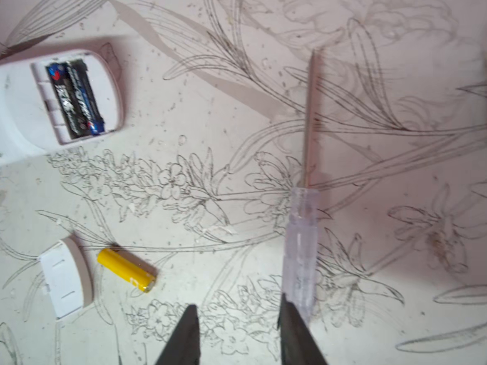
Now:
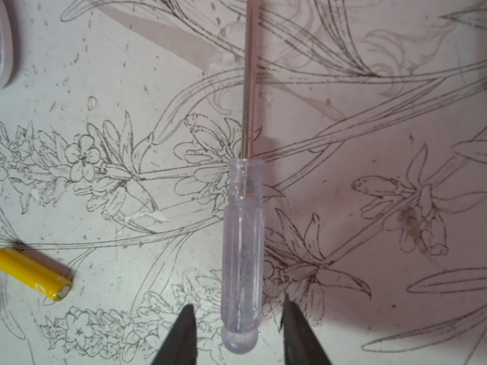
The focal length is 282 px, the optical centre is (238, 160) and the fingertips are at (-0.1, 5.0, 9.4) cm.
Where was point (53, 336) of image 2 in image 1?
[136, 323]
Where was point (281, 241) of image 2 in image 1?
[329, 254]
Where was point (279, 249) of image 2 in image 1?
[328, 261]
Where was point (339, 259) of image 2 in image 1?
[377, 272]
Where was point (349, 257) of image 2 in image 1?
[385, 270]
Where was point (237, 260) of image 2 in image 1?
[296, 267]
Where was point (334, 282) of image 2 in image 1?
[373, 290]
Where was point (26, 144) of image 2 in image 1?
[128, 168]
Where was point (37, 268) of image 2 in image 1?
[129, 265]
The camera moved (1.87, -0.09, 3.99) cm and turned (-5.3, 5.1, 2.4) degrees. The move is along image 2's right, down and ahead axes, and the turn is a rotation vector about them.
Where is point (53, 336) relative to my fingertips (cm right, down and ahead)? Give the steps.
Same point in image 1: (136, 323)
Lens distortion: small
Corrected for the turn = (136, 323) rotated by (5.3, -5.1, -2.4) degrees = (119, 299)
Shift in x = 119 − 53 = 66 px
Pixels from centre = 119 − 238 = -119 px
Depth = (focal length × move right − pixels from centre × move ahead) / shift = (282 × 1.87 − (-119) × 3.99) / 66 = (527.34 − (-474.81)) / 66 = 1002.15 / 66 = 15.2 cm
Right of the camera ≈ -10.0 cm
Down from the camera ≈ 8.9 cm
Offset = (right, down, depth) − fingertips = (-10.0, 8.9, 15.2) − (-0.1, 5.0, 9.4) = (-9.9, 3.9, 5.8) cm
Would closing now pinch that exact spot? no
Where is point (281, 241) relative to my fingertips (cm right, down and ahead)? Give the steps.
Same point in image 1: (329, 254)
Lens distortion: small
Corrected for the turn = (329, 254) rotated by (5.3, -5.1, -2.4) degrees = (303, 221)
Shift in x = 303 − 281 = 22 px
Pixels from centre = 303 − 238 = 65 px
Depth = (focal length × move right − pixels from centre × move ahead) / shift = (282 × 1.87 − 65 × 3.99) / 22 = (527.34 − 259.35) / 22 = 267.99 / 22 = 12.2 cm
Right of the camera ≈ 1.9 cm
Down from the camera ≈ 3.3 cm
Offset = (right, down, depth) − fingertips = (1.9, 3.3, 12.2) − (-0.1, 5.0, 9.4) = (2.0, -1.7, 2.8) cm
Would closing now pinch that exact spot? no
